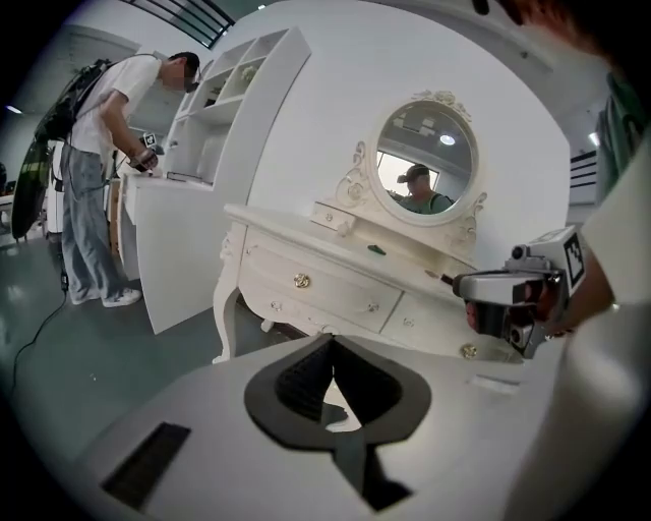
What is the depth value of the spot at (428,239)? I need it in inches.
22.7 inches
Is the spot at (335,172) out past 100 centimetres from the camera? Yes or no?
No
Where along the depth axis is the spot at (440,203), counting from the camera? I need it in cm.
54.5 centimetres
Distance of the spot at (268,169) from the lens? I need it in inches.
30.6 inches
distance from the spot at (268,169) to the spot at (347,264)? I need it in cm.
80.5 centimetres
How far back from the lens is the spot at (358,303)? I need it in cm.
32.5 centimetres
